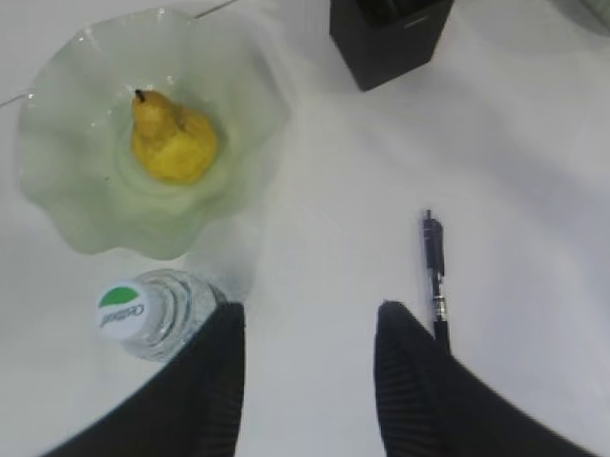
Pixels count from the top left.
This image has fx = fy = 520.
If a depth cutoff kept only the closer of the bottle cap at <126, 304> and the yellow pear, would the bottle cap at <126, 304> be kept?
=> yes
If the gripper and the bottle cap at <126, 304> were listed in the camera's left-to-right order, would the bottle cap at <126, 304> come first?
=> yes
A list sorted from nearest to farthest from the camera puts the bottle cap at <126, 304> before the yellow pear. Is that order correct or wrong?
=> correct
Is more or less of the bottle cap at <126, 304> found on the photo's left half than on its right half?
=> more
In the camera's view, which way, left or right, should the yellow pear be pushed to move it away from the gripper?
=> left
